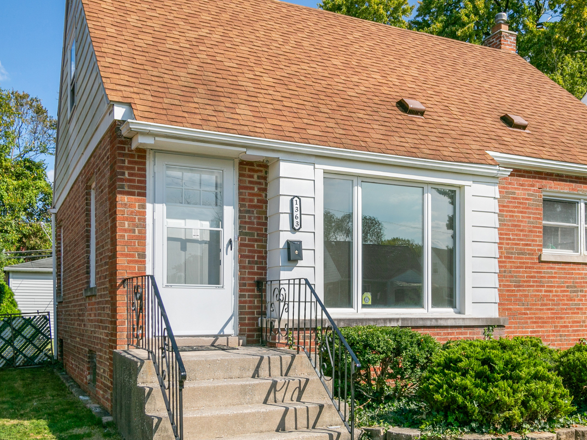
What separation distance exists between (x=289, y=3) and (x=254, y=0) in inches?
29.0

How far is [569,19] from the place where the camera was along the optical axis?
23433 millimetres

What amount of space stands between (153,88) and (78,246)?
12.6 feet

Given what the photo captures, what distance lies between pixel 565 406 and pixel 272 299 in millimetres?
3318

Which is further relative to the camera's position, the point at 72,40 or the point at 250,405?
the point at 72,40

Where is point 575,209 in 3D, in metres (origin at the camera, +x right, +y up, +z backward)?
(4.56, 0.16, -9.61)

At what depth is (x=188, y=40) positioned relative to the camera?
27.9 ft

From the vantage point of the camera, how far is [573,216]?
9.59 metres

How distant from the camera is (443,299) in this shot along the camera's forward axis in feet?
26.6

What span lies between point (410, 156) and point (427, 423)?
11.9 feet

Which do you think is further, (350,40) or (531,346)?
(350,40)

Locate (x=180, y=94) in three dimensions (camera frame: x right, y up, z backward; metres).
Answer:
(-1.32, 1.48, -7.20)

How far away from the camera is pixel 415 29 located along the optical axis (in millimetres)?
26052

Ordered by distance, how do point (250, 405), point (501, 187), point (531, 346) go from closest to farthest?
point (250, 405)
point (531, 346)
point (501, 187)

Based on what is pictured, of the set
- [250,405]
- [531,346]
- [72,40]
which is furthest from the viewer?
[72,40]

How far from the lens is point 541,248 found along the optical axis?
29.8 feet

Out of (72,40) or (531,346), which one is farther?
(72,40)

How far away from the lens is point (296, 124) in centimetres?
757

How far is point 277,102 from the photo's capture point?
7891mm

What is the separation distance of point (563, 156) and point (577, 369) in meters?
4.27

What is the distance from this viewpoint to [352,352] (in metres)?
5.30

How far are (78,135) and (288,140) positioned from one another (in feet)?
13.4

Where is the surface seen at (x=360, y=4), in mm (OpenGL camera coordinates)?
(2624, 8462, -23918)
